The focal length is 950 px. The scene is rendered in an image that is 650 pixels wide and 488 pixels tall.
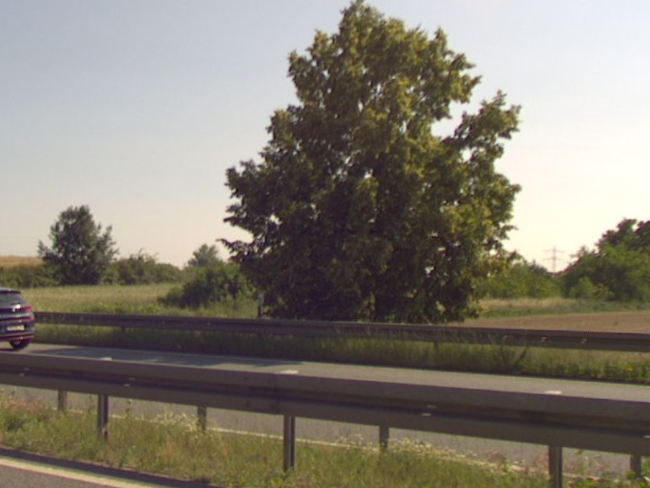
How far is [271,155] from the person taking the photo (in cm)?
2524

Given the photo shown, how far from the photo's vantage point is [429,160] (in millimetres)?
21899

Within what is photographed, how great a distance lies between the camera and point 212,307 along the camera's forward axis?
167 ft

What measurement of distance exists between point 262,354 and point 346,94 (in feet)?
21.4

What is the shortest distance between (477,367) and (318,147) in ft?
24.5

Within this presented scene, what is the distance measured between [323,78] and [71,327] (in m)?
9.05

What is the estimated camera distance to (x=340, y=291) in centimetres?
2117

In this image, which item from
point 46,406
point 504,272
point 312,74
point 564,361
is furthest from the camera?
point 312,74

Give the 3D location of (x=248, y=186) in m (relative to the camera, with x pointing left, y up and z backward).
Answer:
(1.80, 1.32, -22.66)

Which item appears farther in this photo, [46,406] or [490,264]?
[490,264]

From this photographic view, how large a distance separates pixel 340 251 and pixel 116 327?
554 cm

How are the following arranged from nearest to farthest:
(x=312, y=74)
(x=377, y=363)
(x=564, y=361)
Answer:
(x=564, y=361) < (x=377, y=363) < (x=312, y=74)

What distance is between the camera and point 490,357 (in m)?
17.6

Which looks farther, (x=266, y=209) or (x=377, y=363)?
(x=266, y=209)

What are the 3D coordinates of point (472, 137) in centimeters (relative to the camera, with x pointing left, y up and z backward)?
(-324, 233, -2248)

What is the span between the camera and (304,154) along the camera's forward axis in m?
22.1

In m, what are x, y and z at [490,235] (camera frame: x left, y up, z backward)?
(-3.54, 0.19, -21.97)

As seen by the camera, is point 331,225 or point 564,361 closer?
point 564,361

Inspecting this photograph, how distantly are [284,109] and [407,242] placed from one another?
13.8 ft

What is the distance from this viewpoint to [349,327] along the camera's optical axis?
74.7 feet

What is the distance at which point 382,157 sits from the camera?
935 inches

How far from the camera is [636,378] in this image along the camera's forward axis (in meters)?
16.3

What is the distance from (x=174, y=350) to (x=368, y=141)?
241 inches
